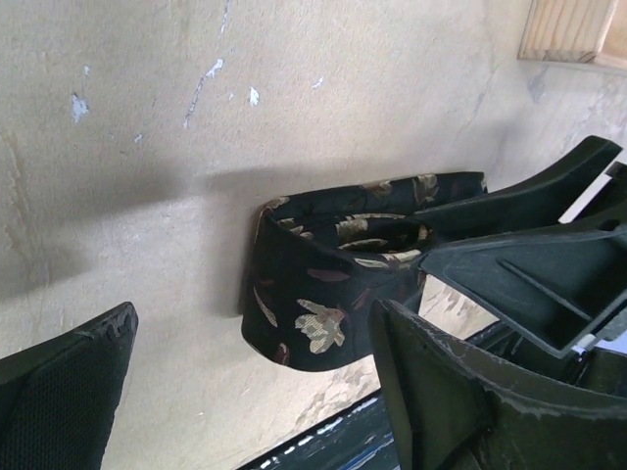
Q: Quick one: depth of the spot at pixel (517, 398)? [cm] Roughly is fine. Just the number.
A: 7
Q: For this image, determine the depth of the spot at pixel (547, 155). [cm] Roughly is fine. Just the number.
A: 41
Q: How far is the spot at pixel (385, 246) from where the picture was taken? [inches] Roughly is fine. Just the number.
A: 9
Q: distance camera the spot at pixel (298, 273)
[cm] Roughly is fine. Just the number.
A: 18
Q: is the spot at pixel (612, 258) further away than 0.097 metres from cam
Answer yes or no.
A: Yes.
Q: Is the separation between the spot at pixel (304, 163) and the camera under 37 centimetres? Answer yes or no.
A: Yes.
